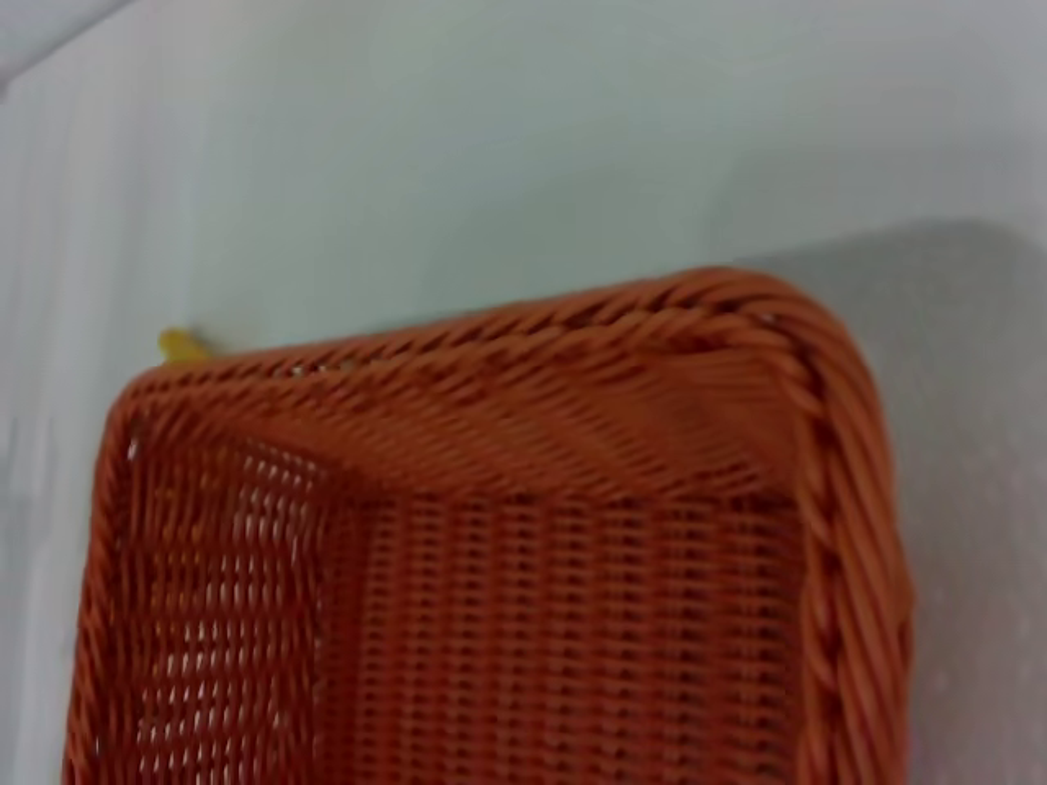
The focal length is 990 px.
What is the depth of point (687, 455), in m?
0.274
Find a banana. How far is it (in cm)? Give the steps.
Position in the image: (180, 344)
Edges: (159, 345), (205, 345)
Apparent span = 205 - 159 = 46 px
Real span ~ 2.2 cm
Depth = focal length * real span / apparent span = 990 * 2.2 / 46 = 47.3 cm
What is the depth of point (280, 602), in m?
0.362
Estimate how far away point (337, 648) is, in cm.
37.7
